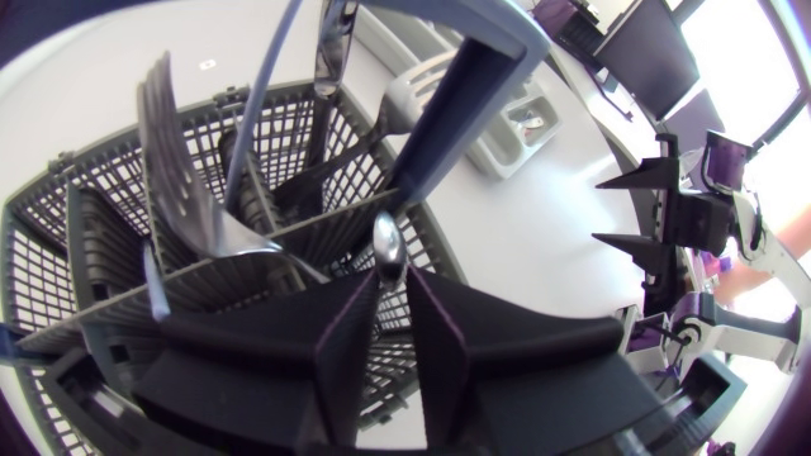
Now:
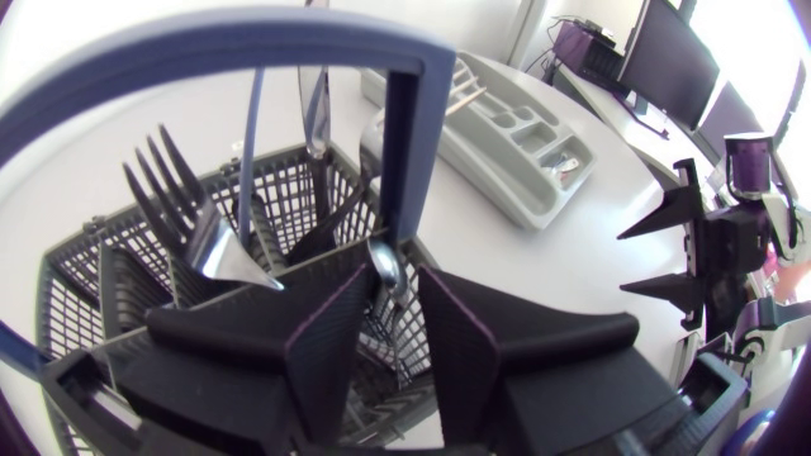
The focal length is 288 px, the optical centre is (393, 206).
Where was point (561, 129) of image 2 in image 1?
[532, 88]
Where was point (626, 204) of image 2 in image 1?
[579, 170]
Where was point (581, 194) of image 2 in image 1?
[541, 152]
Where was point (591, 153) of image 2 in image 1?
[557, 116]
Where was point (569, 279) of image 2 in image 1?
[524, 229]
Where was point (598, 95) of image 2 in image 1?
[570, 64]
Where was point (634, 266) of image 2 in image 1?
[583, 229]
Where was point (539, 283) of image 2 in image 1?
[496, 228]
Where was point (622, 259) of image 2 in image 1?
[574, 220]
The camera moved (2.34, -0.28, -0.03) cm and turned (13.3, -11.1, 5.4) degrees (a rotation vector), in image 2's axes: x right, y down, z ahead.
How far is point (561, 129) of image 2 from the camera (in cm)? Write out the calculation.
Same point in image 1: (532, 88)
Lens distortion: too large to triangulate
Depth by eye ~ 42.1 cm
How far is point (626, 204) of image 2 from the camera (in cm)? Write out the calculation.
Same point in image 1: (579, 170)
Lens distortion: too large to triangulate
Depth by eye ~ 40.0 cm
